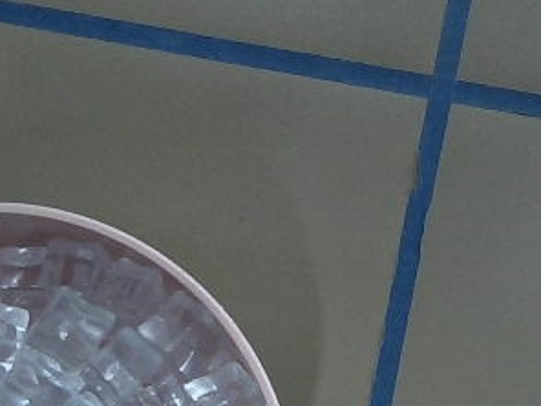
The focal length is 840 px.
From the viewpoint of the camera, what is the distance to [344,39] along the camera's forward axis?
14.71 inches

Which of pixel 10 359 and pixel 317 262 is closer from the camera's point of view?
pixel 10 359

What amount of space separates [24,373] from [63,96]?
12.7 cm

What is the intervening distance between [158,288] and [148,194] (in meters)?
0.07

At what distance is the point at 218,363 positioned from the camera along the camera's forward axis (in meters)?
0.32

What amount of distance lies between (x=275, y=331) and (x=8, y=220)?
13.0cm

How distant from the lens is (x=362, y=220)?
37.1cm

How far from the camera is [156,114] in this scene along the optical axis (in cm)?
37.9

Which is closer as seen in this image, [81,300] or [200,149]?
[81,300]

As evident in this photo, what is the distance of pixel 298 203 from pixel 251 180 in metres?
0.02

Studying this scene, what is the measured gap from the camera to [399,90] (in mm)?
371

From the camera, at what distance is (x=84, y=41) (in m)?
0.38

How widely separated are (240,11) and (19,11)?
0.324 ft

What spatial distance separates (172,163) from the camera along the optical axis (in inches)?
14.87

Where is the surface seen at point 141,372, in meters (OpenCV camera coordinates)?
(-0.049, 0.065, 0.321)

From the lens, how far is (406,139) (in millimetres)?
371

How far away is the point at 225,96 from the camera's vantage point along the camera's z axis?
377 mm

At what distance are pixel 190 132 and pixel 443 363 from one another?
0.15 metres

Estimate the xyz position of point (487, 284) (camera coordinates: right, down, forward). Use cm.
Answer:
(9.5, 3.6, 36.7)

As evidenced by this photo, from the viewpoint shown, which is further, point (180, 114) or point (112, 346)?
point (180, 114)

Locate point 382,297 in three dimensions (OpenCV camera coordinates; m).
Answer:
(0.050, 0.042, 0.370)
